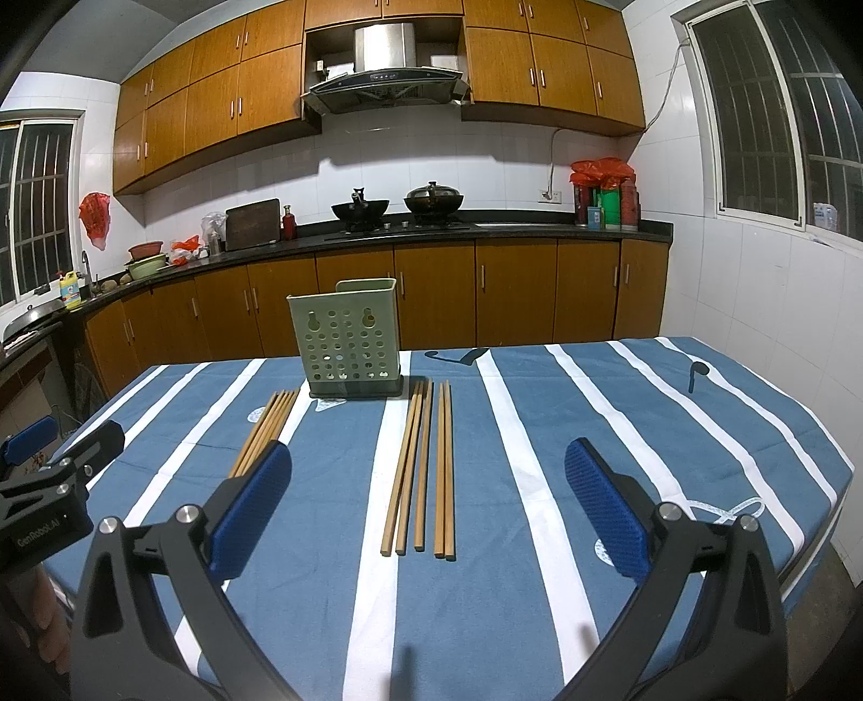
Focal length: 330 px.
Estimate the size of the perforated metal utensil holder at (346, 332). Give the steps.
Physical size ≈ 15.7 cm
Edge pixels: (340, 281), (348, 398)
Apparent size = √((348 - 340)² + (398 - 281)²) = 117 px
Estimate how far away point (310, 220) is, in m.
1.907
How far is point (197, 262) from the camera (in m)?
1.637
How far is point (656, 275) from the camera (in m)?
1.532
